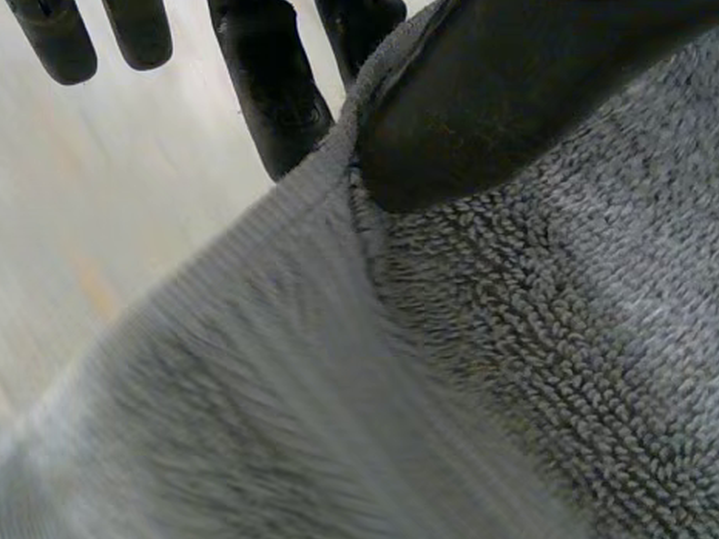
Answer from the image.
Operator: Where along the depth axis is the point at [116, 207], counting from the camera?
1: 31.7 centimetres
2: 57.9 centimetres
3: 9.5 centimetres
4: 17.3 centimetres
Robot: 2
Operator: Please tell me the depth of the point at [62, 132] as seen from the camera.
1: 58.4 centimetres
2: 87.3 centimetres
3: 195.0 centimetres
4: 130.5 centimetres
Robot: 1
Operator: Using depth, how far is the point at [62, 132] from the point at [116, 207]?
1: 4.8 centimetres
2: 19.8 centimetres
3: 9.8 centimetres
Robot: 3
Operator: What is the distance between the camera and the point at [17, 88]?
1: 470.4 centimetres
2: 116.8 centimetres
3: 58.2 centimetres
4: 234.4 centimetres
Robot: 3
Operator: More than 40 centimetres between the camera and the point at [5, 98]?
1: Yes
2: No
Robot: 1
